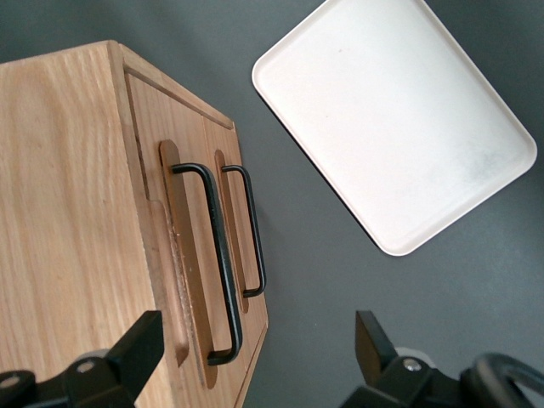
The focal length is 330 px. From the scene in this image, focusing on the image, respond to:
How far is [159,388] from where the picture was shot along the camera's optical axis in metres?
0.212

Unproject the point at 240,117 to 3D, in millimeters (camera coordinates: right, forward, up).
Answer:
(-58, 525, 139)

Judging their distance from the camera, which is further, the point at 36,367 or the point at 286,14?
the point at 286,14

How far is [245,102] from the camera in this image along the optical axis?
0.522 meters

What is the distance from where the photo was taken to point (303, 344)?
1.800ft

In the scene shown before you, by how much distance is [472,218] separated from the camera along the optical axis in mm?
494

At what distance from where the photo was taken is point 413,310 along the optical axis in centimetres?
51.9

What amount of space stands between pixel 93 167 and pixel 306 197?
1.165ft

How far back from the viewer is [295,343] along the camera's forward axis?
550 mm

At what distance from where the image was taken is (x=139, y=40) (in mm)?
534

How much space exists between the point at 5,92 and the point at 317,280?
449 mm

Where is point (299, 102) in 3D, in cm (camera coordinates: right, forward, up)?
(3.6, 51.0, 15.9)

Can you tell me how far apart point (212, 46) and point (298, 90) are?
0.156 meters

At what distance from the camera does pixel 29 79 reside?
8.30 inches

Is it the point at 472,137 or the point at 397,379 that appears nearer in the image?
the point at 397,379

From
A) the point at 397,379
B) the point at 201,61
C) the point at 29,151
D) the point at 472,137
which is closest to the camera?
the point at 397,379

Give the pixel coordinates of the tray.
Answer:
[395, 119]

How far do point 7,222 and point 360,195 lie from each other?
0.429 meters
